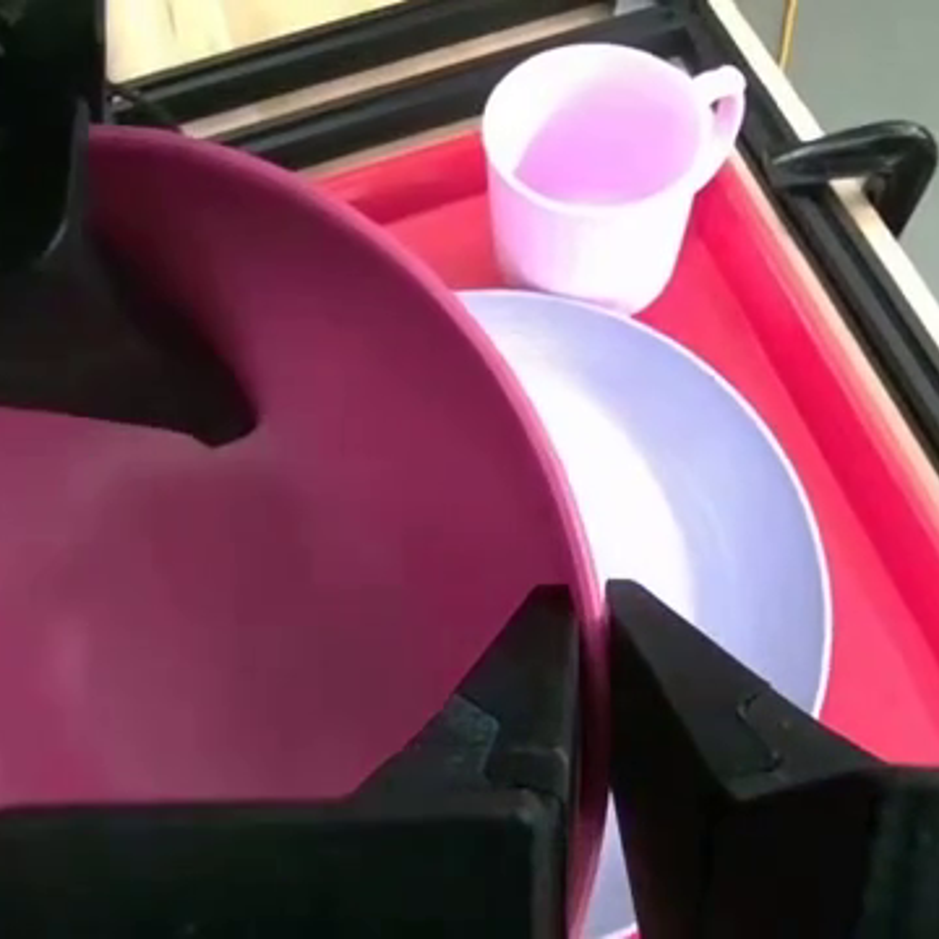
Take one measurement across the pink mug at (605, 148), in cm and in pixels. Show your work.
Actual size ~ 10.3 cm
Edge pixels: (576, 296), (626, 48)
Size in pixels = sqrt((626 - 576)**2 + (296 - 48)**2) = 253 px
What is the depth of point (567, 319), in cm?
36.2
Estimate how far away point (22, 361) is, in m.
0.117
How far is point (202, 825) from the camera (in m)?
0.034
